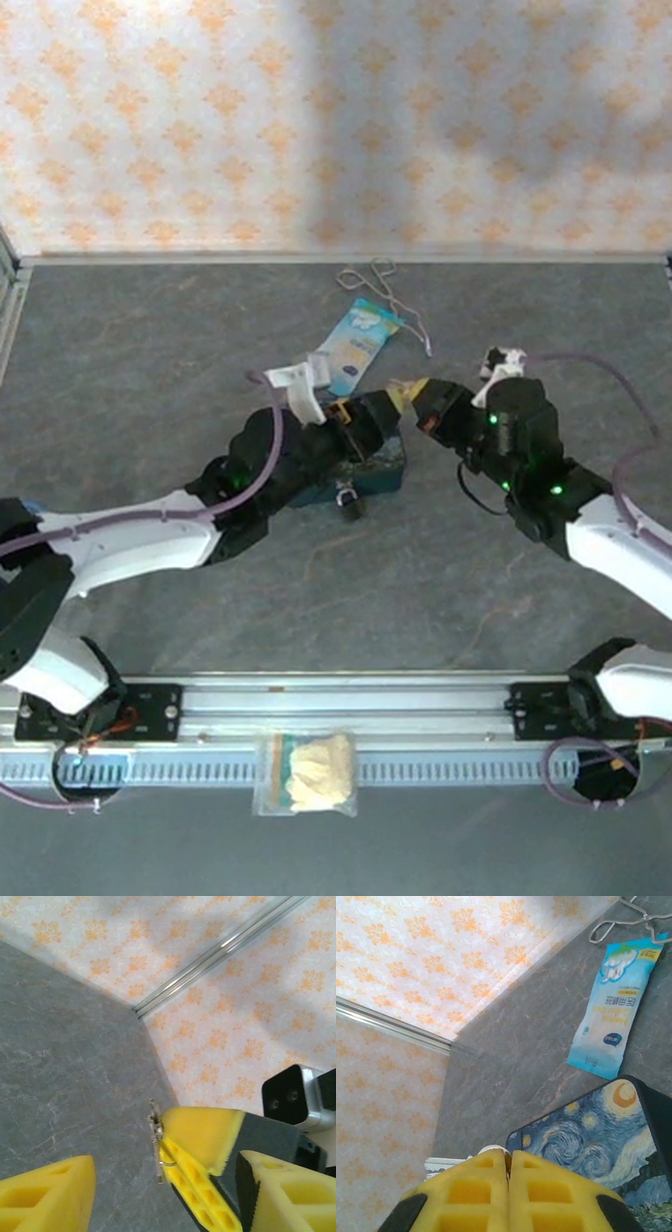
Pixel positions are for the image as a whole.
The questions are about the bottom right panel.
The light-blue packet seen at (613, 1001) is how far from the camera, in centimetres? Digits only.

33.9

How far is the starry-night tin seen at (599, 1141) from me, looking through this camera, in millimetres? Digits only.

221

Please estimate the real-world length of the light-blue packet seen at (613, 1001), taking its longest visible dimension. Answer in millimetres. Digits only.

174

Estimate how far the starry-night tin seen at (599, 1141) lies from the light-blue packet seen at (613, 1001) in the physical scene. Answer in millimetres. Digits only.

191

